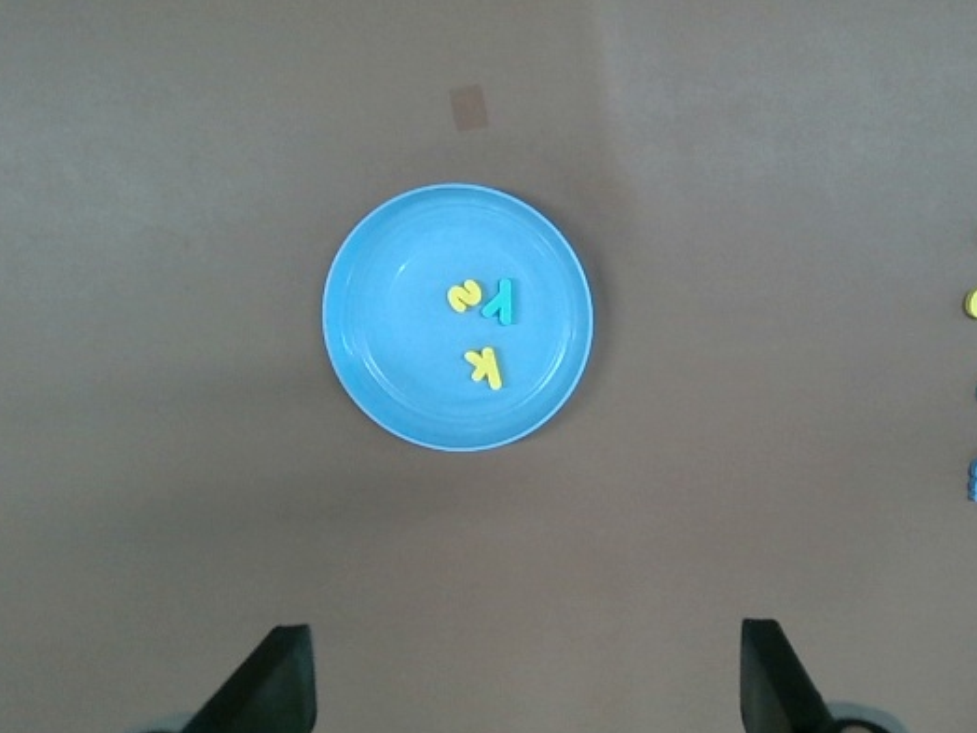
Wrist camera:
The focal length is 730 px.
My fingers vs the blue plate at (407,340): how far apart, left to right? About 11.9 centimetres left, I think.
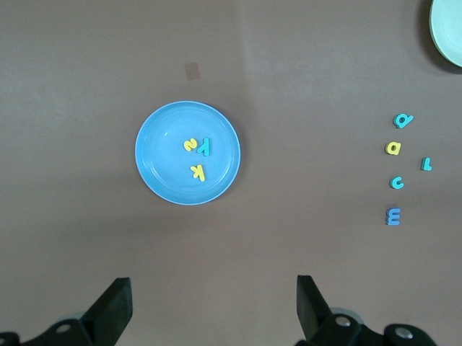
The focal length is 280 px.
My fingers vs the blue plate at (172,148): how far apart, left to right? About 10.9 centimetres left, I think.
